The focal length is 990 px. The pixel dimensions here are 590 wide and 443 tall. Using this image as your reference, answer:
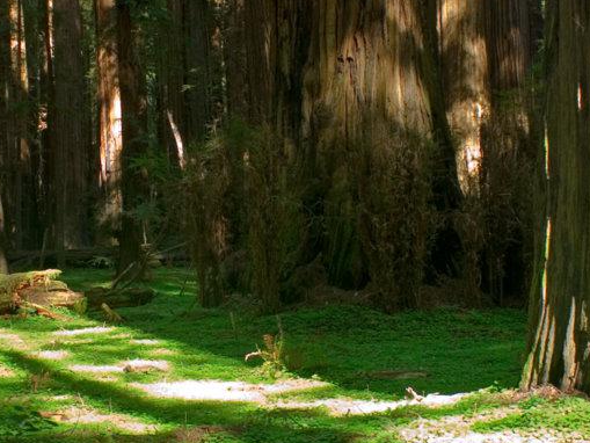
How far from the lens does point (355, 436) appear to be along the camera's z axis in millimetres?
4199

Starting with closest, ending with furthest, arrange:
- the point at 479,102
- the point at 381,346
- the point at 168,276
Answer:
1. the point at 381,346
2. the point at 479,102
3. the point at 168,276

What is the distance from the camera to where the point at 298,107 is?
889cm

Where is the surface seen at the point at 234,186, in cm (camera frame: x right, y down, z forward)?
(-51, -30, 833)

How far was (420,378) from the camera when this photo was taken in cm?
562

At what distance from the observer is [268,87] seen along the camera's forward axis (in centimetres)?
920

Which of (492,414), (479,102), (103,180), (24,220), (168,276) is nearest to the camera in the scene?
(492,414)

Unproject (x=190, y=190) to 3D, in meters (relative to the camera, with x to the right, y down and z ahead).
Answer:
(-0.88, -0.26, 8.28)

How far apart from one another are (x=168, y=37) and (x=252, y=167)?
19384mm

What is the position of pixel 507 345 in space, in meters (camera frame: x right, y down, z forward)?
(1.38, 0.80, 6.63)

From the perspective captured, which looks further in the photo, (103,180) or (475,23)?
(103,180)

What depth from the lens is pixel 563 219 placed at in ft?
14.8

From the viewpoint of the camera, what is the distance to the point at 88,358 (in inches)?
264

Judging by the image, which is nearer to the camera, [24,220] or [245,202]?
[245,202]

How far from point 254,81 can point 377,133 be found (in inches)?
63.8

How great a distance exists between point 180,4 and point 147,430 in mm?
24506

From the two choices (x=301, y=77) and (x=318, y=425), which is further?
(x=301, y=77)

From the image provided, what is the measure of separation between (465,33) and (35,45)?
25.6m

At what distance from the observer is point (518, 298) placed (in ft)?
27.5

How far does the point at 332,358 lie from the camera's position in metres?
6.33

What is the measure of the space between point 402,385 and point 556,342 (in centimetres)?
122

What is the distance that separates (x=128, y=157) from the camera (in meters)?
15.0

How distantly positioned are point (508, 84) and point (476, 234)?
627 centimetres
